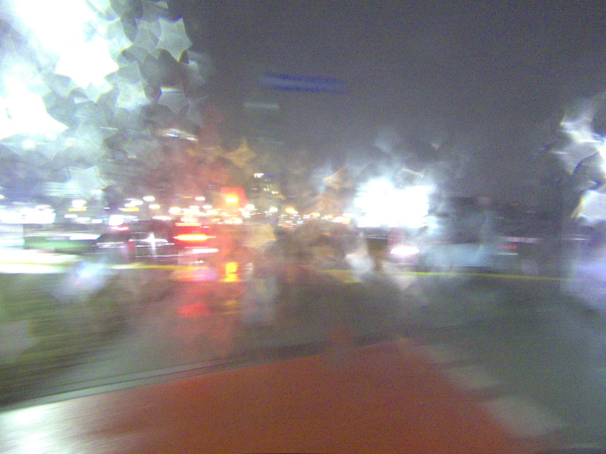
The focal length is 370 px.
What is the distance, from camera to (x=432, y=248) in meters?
12.9

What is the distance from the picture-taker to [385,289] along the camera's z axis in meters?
7.75

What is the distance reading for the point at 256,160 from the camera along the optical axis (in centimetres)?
526

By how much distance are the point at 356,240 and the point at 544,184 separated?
104 feet

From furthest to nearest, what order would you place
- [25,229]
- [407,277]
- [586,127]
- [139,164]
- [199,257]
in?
[25,229], [139,164], [199,257], [407,277], [586,127]

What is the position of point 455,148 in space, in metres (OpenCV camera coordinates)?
(7.66, -3.79, 19.13)

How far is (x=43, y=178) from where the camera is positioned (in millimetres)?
32361

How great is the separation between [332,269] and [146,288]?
5.98 metres

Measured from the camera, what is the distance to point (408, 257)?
13004 millimetres

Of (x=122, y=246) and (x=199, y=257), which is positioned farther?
(x=199, y=257)

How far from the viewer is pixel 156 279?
7924 mm

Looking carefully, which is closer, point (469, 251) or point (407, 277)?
point (407, 277)

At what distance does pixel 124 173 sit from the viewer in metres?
17.8

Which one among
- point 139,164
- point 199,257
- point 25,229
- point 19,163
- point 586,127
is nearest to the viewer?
point 586,127

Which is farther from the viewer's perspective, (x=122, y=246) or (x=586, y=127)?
(x=122, y=246)

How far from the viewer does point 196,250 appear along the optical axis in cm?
1238

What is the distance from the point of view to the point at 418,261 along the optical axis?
12619 mm

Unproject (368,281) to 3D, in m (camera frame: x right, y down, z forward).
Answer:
(1.51, 1.21, 8.70)

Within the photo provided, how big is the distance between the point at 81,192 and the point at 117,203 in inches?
795

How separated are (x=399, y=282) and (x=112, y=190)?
14.5 meters

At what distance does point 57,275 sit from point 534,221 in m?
44.6

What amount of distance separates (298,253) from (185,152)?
143ft

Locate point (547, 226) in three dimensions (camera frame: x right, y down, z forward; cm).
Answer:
(2566, -8, 4017)
